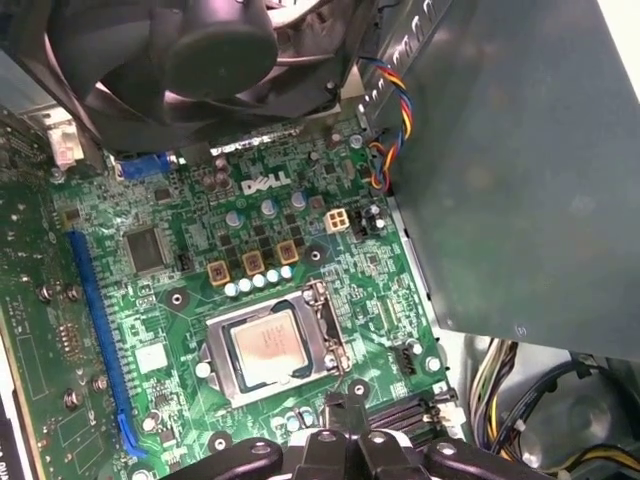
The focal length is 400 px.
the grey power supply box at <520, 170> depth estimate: 131 mm.
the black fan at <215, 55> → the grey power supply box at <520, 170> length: 103 mm.
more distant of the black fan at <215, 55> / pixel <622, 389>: Pixel <622, 389>.
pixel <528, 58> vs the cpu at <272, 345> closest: Pixel <528, 58>.
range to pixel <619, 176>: 99 mm.
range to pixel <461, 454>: 98 mm.
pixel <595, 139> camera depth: 102 mm.
